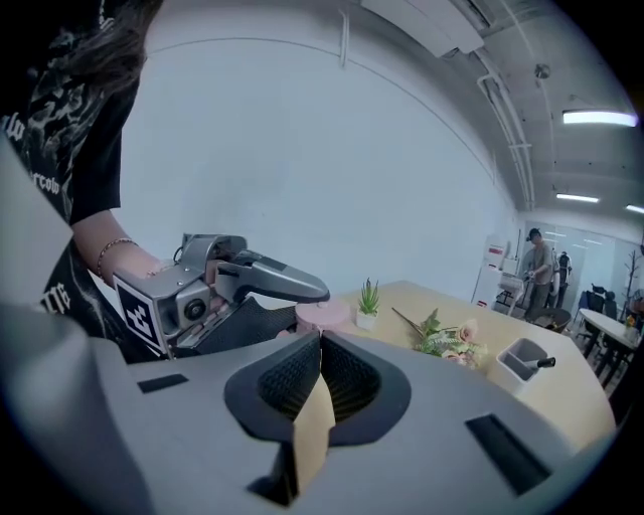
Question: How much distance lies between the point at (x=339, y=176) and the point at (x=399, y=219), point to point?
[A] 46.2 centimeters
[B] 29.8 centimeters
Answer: [A]

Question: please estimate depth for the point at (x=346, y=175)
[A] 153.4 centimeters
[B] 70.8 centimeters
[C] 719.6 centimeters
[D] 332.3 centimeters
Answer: [B]

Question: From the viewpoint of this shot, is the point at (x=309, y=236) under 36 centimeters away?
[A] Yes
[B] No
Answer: [B]

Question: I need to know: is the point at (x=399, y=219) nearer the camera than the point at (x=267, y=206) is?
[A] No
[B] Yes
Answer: [A]

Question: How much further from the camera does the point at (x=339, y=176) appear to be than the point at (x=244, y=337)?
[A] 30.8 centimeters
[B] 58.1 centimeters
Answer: [B]

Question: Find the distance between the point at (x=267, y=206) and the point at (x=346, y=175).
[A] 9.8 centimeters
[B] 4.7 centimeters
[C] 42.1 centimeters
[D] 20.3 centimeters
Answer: [C]

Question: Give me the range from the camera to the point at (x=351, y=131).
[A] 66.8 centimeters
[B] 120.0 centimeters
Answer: [A]

